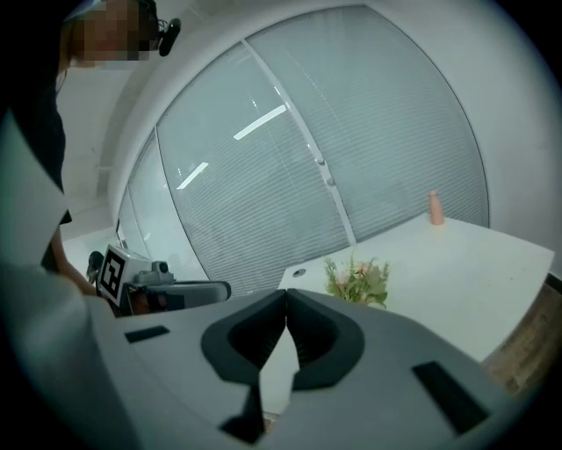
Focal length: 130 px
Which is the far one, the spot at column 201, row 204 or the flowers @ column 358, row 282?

spot at column 201, row 204

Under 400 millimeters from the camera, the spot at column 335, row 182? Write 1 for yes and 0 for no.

0

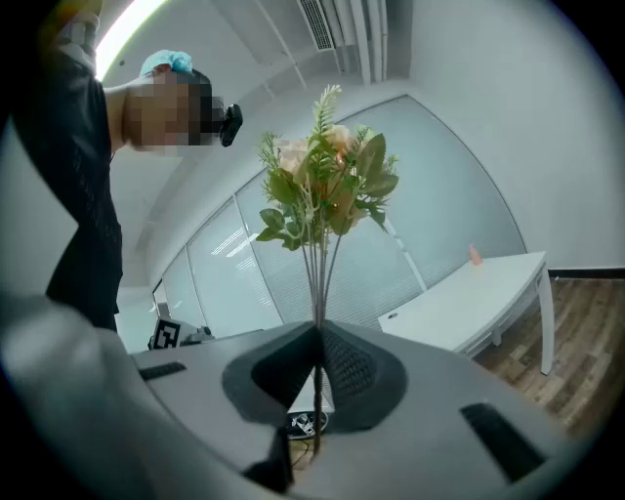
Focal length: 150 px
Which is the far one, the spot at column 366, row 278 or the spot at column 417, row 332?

spot at column 366, row 278

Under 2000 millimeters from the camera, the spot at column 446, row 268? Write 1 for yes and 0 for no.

1

